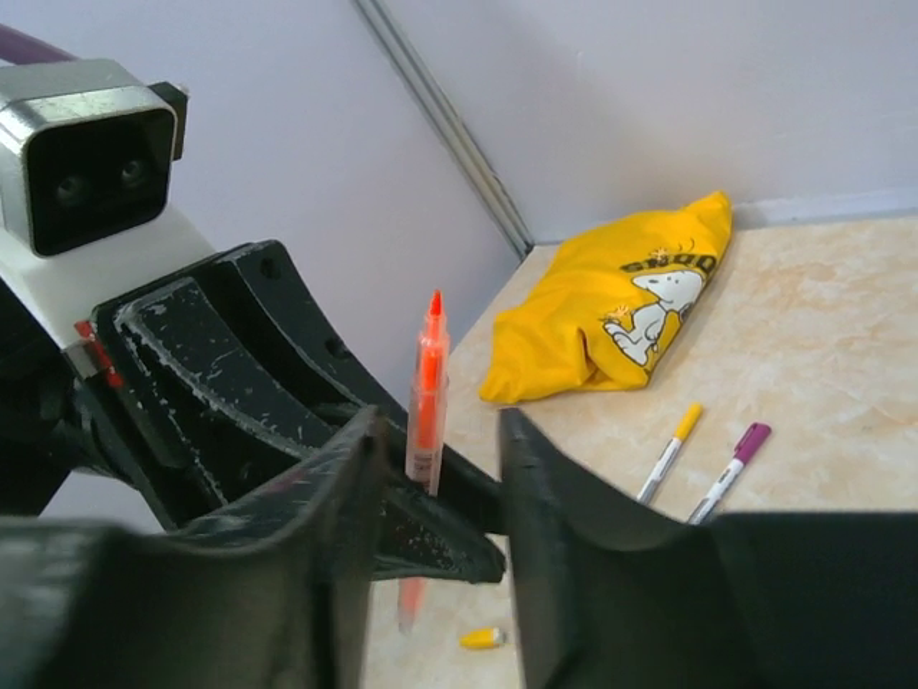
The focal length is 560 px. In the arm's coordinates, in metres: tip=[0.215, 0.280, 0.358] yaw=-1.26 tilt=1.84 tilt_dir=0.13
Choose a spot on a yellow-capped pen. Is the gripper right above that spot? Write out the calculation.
Yellow-capped pen: at (492, 638)
Where the gripper would land: (444, 425)
Gap right in the image ≈ -0.164 m (measured parallel to the ground, though from here the point appears right of the landing spot)
Gap up in the image ≈ 0.160 m (measured parallel to the ground, though from here the point appears below the landing spot)
Image right, in the arm's axes = (cos(yaw), sin(yaw)) = (cos(-1.26), sin(-1.26)) = (0.306, -0.952)
Image up, in the arm's axes = (-sin(yaw), cos(yaw)) = (0.952, 0.306)
Move = gap right × image right + gap up × image up = -0.164 × (0.306, -0.952) + 0.160 × (0.952, 0.306) = (0.102, 0.205) m
Target = tip + move = (0.215, 0.280) + (0.102, 0.205) = (0.317, 0.485) m
Distance to move = √(0.102² + 0.205²) = 0.229 m
Lined up (within 0.02 m)? 0.229 ≥ 0.02, so no
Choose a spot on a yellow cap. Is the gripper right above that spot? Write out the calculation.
Yellow cap: at (690, 419)
Where the gripper would land: (444, 425)
Gap right in the image ≈ 0.063 m
Gap up in the image ≈ 0.292 m
Image right, in the arm's axes = (cos(yaw), sin(yaw)) = (cos(-1.26), sin(-1.26)) = (0.306, -0.952)
Image up, in the arm's axes = (-sin(yaw), cos(yaw)) = (0.952, 0.306)
Move = gap right × image right + gap up × image up = 0.063 × (0.306, -0.952) + 0.292 × (0.952, 0.306) = (0.297, 0.029) m
Target = tip + move = (0.215, 0.280) + (0.297, 0.029) = (0.512, 0.309) m
Distance to move = √(0.297² + 0.029²) = 0.298 m
Lined up (within 0.02 m)? 0.298 ≥ 0.02, so no
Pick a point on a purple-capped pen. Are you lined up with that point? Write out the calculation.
Purple-capped pen: at (748, 445)
Where the gripper would land: (444, 425)
Gap right in the image ≈ 0.093 m
Gap up in the image ≈ 0.238 m (measured parallel to the ground, though from here the point appears below the landing spot)
Image right, in the arm's axes = (cos(yaw), sin(yaw)) = (cos(-1.26), sin(-1.26)) = (0.306, -0.952)
Image up, in the arm's axes = (-sin(yaw), cos(yaw)) = (0.952, 0.306)
Move = gap right × image right + gap up × image up = 0.093 × (0.306, -0.952) + 0.238 × (0.952, 0.306) = (0.255, -0.016) m
Target = tip + move = (0.215, 0.280) + (0.255, -0.016) = (0.470, 0.264) m
Distance to move = √(0.255² + (-0.016)²) = 0.256 m
Lined up (within 0.02 m)? 0.256 ≥ 0.02, so no
